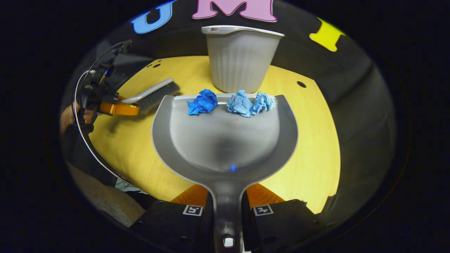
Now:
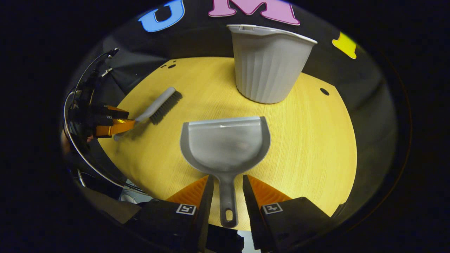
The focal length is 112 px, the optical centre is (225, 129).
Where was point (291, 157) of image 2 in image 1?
hidden
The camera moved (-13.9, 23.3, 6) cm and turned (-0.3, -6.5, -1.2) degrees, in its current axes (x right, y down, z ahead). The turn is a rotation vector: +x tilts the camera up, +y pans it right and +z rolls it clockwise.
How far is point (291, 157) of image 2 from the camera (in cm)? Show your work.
Match in image 1: hidden, so can't triangulate
Estimated depth ≈ 22.1 cm
